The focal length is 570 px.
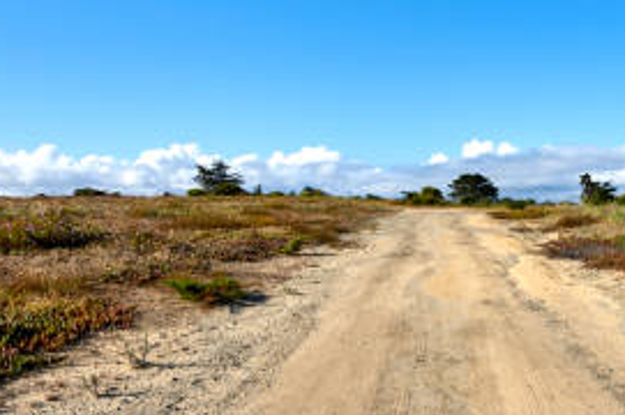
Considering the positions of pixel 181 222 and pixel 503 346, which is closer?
pixel 503 346

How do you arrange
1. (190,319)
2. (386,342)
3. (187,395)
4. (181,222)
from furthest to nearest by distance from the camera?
(181,222) → (190,319) → (386,342) → (187,395)

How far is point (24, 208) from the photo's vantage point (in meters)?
29.4

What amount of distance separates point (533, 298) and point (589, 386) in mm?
4100

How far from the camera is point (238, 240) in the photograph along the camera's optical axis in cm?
1776

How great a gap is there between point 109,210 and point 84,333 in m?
20.3

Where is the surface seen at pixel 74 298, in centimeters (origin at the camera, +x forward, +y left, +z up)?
(1080, 381, -151)

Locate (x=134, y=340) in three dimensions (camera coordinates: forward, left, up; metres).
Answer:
(8.77, 2.32, -1.83)

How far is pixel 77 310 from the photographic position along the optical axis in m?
9.87

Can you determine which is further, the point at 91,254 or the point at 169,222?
the point at 169,222

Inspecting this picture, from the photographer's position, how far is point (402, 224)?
26.7m

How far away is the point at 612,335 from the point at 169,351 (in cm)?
607

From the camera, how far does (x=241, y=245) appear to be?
17.0 m

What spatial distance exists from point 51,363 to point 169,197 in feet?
115

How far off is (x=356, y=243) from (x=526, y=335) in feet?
38.4

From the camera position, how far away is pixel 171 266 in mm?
14108

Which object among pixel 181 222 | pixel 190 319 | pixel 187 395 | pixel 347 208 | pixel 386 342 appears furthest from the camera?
pixel 347 208

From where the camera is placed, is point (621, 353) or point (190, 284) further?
point (190, 284)

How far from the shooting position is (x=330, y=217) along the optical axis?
28.8m

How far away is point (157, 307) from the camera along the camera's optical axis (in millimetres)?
10670

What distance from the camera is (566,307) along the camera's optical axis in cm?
901

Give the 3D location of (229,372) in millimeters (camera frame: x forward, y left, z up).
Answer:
(7147, 867, -1927)

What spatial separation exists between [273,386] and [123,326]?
381 cm
